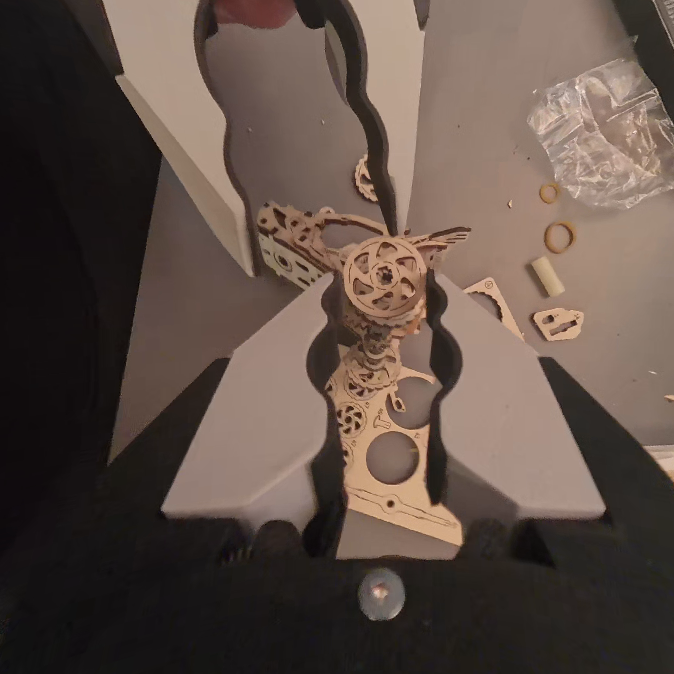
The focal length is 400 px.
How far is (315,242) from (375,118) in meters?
0.084

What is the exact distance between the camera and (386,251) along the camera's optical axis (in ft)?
0.507

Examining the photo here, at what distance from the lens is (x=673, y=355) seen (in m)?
0.236

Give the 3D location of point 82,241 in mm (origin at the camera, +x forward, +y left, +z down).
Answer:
(255, 145, -57)

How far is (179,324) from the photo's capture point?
0.837ft

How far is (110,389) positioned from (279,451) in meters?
0.223

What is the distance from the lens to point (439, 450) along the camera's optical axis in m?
0.072

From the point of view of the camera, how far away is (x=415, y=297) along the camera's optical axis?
14.8 centimetres

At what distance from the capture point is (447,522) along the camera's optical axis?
0.797 feet

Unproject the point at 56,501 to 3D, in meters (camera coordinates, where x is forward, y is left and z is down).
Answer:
(0.260, 0.157, 0.093)

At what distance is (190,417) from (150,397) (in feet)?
0.632

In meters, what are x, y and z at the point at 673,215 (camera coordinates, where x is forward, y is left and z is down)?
(0.232, -0.220, -0.080)

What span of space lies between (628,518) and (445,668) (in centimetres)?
3.6

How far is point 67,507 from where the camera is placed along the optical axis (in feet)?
0.865

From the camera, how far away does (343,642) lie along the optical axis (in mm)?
48

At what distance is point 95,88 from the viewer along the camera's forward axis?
254 millimetres
